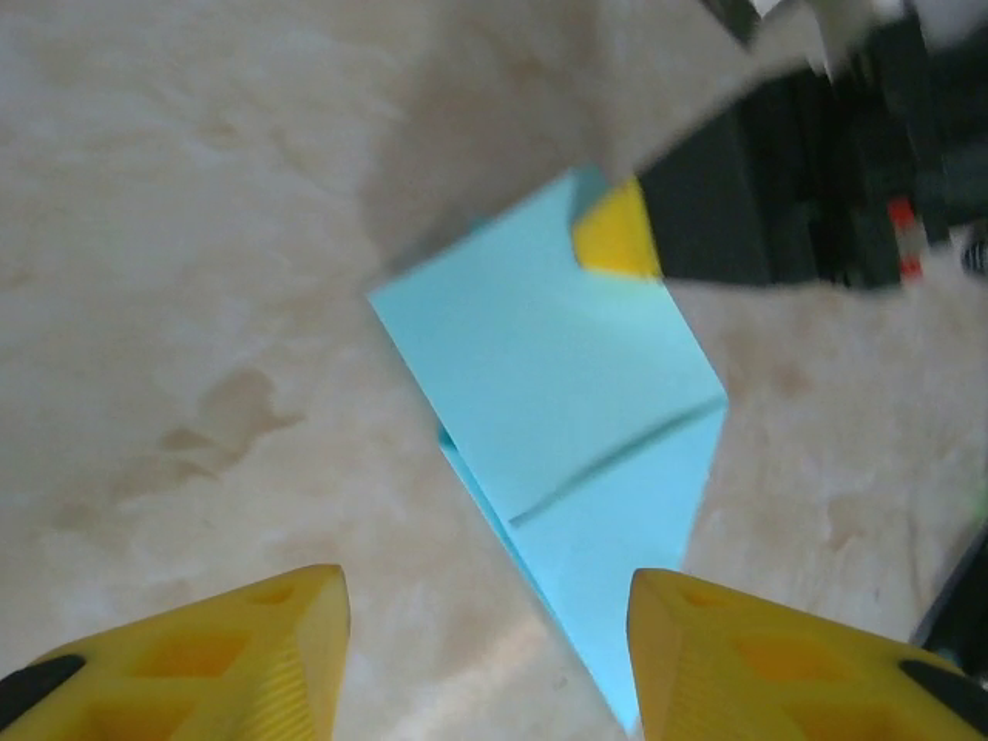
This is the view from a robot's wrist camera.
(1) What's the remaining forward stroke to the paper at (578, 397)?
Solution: approximately 12.7 centimeters
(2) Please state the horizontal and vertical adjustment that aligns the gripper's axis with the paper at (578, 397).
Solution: right 3.3 centimeters, then down 3.3 centimeters
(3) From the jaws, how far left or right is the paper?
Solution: right 3.3 centimeters
